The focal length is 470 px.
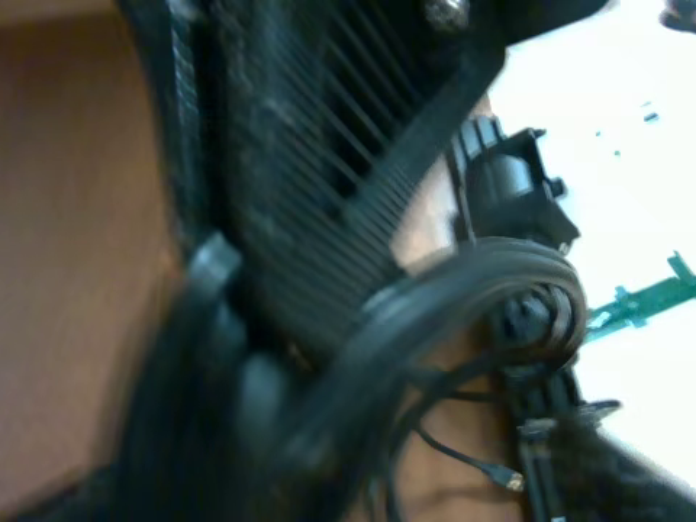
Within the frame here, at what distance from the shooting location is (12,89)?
2.360 feet

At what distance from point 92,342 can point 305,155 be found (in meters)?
0.506

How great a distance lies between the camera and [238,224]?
5.7cm

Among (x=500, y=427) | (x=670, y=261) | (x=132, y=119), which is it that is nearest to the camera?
(x=500, y=427)

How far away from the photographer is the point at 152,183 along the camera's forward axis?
1.924 feet

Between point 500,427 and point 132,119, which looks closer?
point 500,427

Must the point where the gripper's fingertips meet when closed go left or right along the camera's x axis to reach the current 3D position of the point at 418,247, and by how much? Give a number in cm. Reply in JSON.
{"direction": "right", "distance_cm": 6.7}

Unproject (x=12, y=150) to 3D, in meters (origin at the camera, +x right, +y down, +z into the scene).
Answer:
(-0.438, -0.145, 0.653)

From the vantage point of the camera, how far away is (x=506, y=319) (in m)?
0.411

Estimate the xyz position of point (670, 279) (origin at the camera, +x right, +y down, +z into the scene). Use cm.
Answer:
(94.8, 5.3, 129.6)

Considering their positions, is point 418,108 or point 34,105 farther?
point 34,105

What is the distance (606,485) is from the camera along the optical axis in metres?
0.064

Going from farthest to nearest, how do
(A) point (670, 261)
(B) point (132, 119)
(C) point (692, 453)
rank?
(A) point (670, 261) > (C) point (692, 453) > (B) point (132, 119)

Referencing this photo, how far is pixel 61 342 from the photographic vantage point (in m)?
0.498

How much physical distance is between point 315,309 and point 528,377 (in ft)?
1.231

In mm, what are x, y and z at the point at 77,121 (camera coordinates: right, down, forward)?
(-361, -188, 662)

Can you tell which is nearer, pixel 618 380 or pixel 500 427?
pixel 500 427

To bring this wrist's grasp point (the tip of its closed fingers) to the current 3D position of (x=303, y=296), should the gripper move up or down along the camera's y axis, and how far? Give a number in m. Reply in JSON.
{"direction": "up", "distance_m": 0.029}

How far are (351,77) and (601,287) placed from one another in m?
1.461

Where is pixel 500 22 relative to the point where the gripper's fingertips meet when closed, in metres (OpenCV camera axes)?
(0.025, -0.084, 0.002)

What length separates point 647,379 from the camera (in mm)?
1189

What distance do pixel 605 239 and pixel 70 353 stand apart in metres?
1.405

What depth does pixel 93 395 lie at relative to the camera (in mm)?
465

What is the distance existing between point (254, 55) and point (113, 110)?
27.54 inches

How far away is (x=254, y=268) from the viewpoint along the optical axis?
58mm

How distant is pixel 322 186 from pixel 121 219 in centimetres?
56.4

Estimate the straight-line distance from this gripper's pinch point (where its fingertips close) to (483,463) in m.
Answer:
0.331
